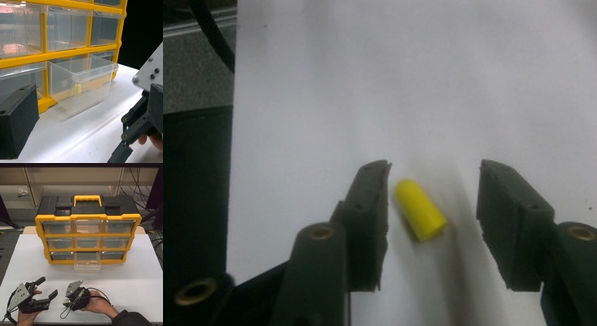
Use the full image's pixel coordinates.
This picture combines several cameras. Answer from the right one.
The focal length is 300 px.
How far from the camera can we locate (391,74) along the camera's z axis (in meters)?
0.149

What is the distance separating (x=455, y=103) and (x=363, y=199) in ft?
0.269

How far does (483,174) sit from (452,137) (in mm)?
44

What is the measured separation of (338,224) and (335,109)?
0.276 ft

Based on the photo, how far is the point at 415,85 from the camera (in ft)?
0.474

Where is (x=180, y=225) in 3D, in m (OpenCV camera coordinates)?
(-0.127, 0.040, 0.198)

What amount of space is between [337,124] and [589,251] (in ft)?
0.363

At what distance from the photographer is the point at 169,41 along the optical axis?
1099 millimetres

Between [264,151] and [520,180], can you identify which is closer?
[520,180]

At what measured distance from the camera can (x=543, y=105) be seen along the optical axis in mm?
132

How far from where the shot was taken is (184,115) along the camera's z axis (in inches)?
10.77

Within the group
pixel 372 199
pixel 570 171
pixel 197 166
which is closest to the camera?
pixel 372 199

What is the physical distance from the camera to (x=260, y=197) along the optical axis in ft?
0.428

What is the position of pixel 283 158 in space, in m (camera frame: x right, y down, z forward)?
(-0.043, -0.002, 0.137)

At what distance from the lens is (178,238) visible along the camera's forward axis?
0.194 m

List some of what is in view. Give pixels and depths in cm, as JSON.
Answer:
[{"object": "small yellow cylinder", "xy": [421, 208], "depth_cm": 11.3}]

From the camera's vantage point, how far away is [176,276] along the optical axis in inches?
7.19

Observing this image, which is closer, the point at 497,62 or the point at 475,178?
the point at 475,178
